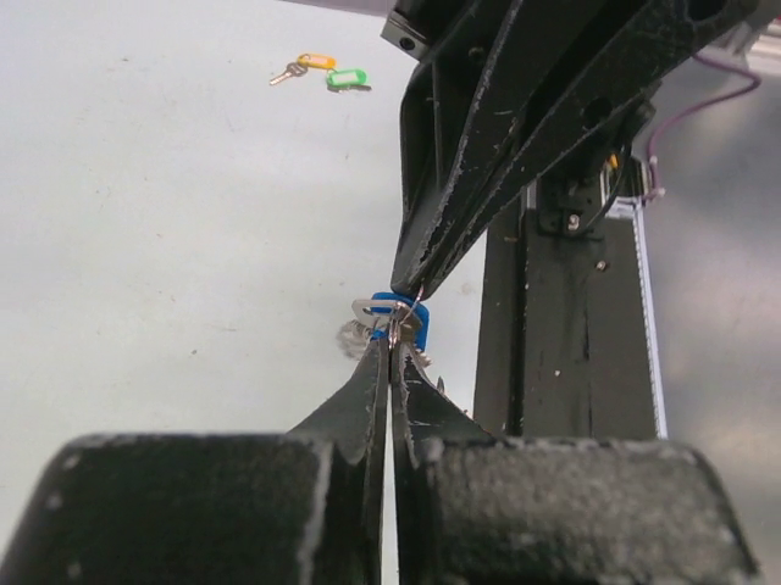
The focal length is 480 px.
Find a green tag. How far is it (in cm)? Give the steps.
Pixel: (345, 78)
Edge pixels: (326, 79), (366, 77)
Size in the image = sqrt((366 - 326)^2 + (79 - 77)^2) = 40 px
Actual size ≈ 5.1 cm
Distance = focal length * actual size / size in the image = 480 * 5.1 / 40 = 61.2 cm
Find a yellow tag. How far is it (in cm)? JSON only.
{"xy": [321, 61], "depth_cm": 61.4}
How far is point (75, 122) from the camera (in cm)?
53.3
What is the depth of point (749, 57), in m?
0.682
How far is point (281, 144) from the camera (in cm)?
53.9
